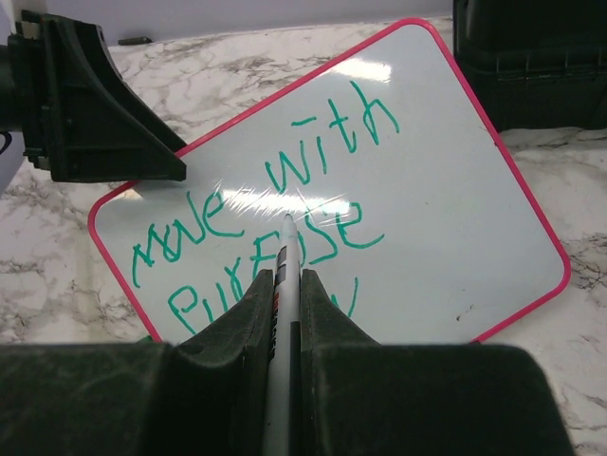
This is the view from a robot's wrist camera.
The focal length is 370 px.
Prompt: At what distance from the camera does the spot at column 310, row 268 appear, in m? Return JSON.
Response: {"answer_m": 0.325}

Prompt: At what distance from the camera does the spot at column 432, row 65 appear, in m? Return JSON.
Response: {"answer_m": 0.323}

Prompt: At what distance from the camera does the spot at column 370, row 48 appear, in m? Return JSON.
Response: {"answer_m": 0.323}

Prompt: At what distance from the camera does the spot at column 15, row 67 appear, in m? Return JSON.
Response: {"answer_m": 0.224}

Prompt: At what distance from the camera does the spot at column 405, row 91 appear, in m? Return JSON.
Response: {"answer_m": 0.324}

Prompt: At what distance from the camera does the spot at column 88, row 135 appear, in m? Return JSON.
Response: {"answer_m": 0.249}

